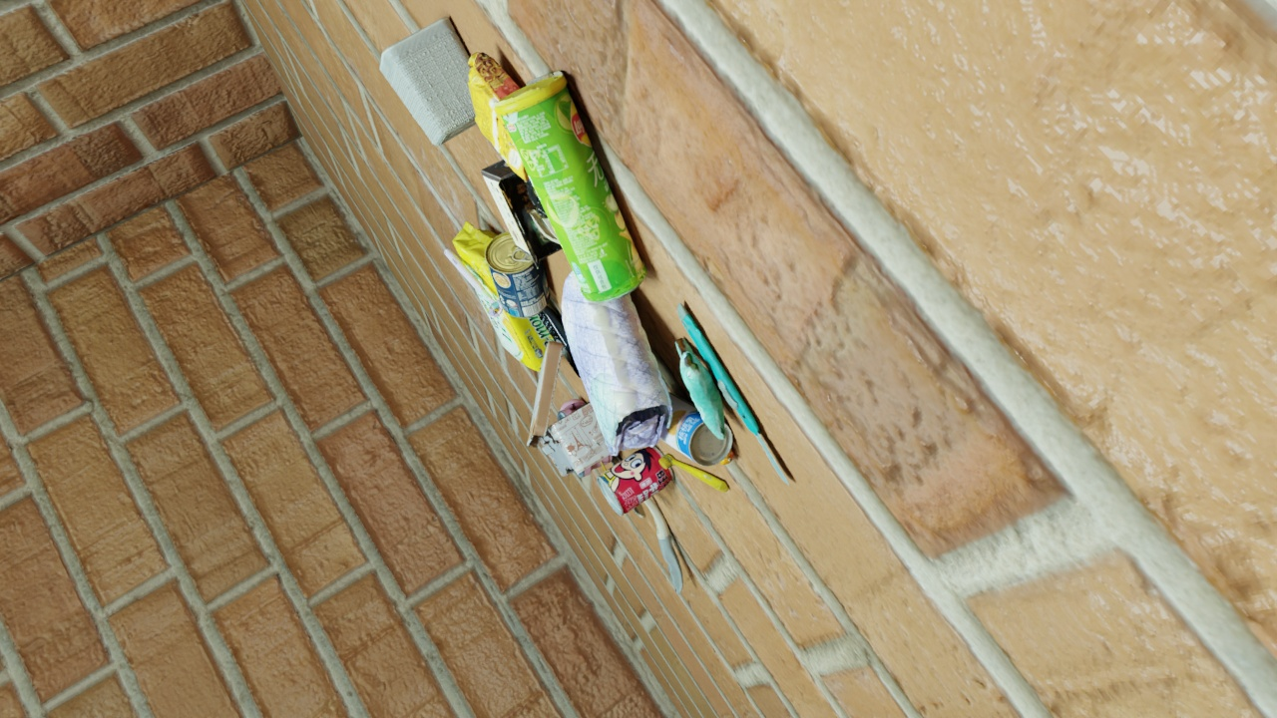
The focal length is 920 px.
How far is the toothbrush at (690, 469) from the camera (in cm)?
118.0
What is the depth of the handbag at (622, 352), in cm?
100.8
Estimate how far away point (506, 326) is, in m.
1.43
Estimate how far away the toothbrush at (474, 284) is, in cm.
143.0
